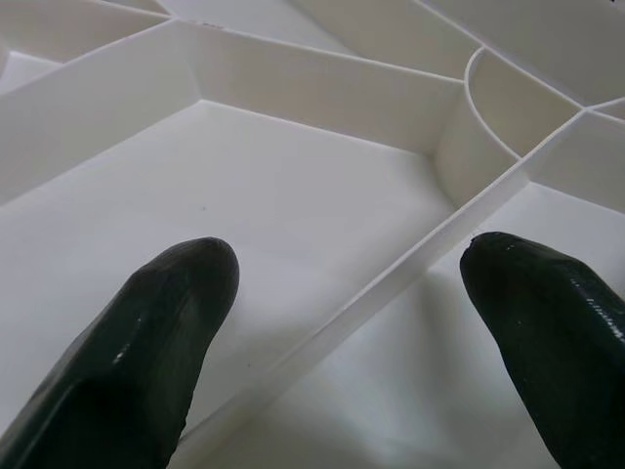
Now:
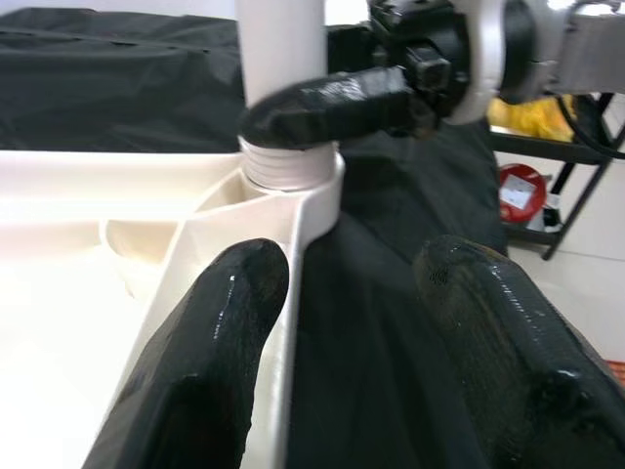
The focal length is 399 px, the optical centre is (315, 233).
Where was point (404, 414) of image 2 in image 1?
out of view
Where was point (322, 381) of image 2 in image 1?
out of view
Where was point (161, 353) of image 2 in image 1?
on the gripper
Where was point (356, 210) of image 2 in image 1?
out of view
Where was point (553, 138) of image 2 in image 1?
out of view
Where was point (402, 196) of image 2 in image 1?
out of view
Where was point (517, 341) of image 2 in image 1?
on the gripper
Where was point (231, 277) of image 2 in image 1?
on the gripper
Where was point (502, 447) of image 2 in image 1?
on the gripper
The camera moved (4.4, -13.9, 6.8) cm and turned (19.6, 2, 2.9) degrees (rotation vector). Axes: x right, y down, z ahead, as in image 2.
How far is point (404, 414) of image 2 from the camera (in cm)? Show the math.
Match in image 1: out of view, so can't triangulate
Estimated depth ≈ 15.4 cm
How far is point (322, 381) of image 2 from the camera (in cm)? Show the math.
Match in image 1: out of view, so can't triangulate
Estimated depth ≈ 16.6 cm
